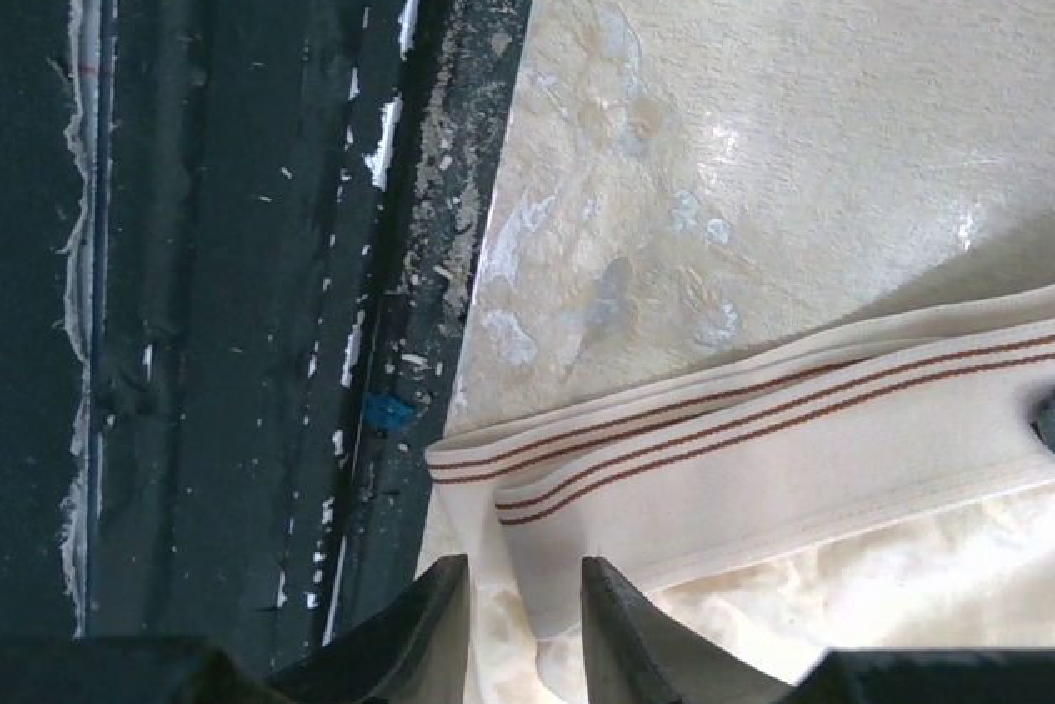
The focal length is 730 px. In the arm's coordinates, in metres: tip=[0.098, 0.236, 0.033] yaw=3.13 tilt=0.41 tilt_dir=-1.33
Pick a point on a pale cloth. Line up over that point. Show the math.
Pale cloth: pixel (789, 482)
Where the gripper would land: (530, 524)
Error right in the image: about 0.055 m
Error up in the image: about 0.013 m
Image right, in the arm's axes = (cos(yaw), sin(yaw)) = (cos(3.13), sin(3.13)) = (-1.000, 0.012)
Image up, in the arm's axes = (-sin(yaw), cos(yaw)) = (-0.012, -1.000)
Move = error right * image right + error up * image up = 0.055 * (-1.000, 0.012) + 0.013 * (-0.012, -1.000) = (-0.055, -0.012) m
New position = tip + move = (0.098, 0.236) + (-0.055, -0.012) = (0.043, 0.224) m
Distance to move = sqrt((-0.055)^2 + (-0.012)^2) = 0.056 m
Lined up before the move (within 0.02 m)? 0.056 >= 0.02, so no
